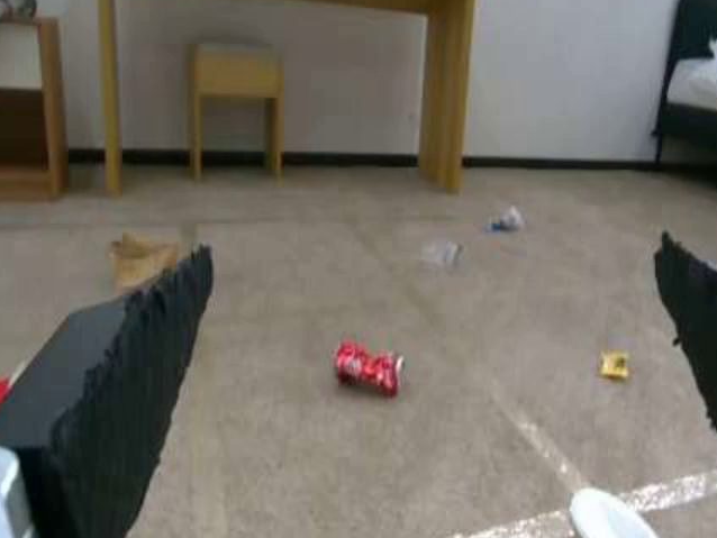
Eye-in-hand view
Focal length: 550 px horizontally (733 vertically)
[request] How far away from the viewer does point (273, 179) sit, in meters? Reply in plain English.
[reply] Maybe 2.34 meters.
[request] Find the distance between point (711, 228) and the camera. Measure in meters. Reply in plain English.
[reply] I'd estimate 2.22 meters.
[request] Estimate the camera's range to point (336, 208). Measure in meters. Reply in plain English.
[reply] 2.05 meters.
[request] Tell me the distance between point (273, 179) and point (202, 156). Measure in meters. Reply in plain English.
[reply] Around 0.35 meters.
